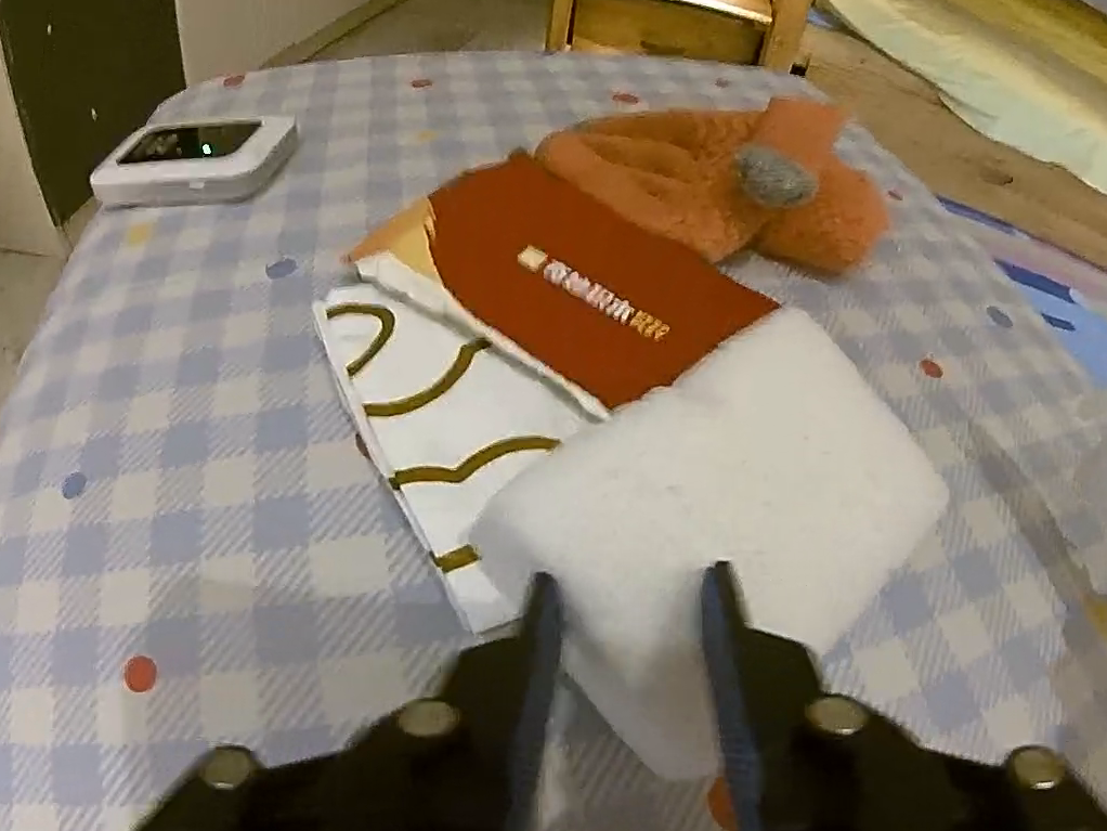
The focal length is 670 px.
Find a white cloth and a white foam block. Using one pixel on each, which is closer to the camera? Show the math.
White cloth: pixel (490, 403), depth: about 17.1 cm
White foam block: pixel (767, 462), depth: about 14.2 cm
Compare the depths: 14.2 < 17.1
Closer: white foam block
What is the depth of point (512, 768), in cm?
7.1
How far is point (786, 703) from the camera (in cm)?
8.3
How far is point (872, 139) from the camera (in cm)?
37.6
